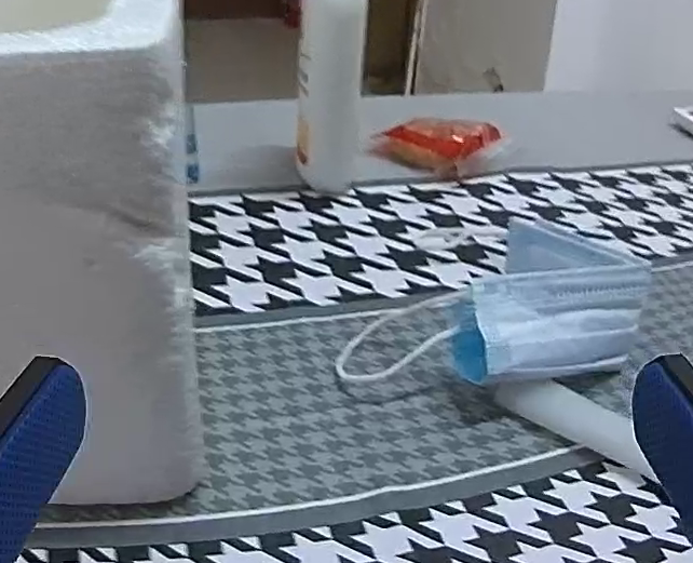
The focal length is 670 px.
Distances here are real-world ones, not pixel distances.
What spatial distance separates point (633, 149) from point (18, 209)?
19.43 inches

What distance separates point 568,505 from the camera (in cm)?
23.1

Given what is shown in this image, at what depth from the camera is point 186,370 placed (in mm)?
193

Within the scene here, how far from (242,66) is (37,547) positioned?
2.970 meters

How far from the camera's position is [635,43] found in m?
1.431

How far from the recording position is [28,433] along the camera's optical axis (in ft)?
0.303

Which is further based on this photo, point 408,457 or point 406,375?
point 406,375

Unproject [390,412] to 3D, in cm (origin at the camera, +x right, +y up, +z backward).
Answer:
(1.8, -5.4, -27.0)

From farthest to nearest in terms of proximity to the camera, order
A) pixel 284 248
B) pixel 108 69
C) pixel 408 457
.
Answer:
pixel 284 248 > pixel 408 457 > pixel 108 69

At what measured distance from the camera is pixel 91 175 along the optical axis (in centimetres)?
14.7

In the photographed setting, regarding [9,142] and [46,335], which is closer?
[9,142]

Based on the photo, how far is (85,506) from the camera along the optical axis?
8.61 inches

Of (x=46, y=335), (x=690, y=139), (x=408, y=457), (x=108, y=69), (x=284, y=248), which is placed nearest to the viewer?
(x=108, y=69)

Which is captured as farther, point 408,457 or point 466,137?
point 466,137

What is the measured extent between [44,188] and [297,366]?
6.42 inches

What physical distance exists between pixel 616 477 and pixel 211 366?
0.175 metres

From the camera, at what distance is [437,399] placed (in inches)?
10.92

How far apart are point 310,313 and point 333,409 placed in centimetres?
6.3

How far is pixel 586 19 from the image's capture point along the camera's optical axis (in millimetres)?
1370

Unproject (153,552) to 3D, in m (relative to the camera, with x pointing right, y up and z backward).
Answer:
(-0.064, -0.094, -0.207)

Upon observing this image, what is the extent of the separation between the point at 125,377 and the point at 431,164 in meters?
0.310

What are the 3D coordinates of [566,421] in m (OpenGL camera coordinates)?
(0.088, -0.059, -0.257)

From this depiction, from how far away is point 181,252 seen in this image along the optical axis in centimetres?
18.1
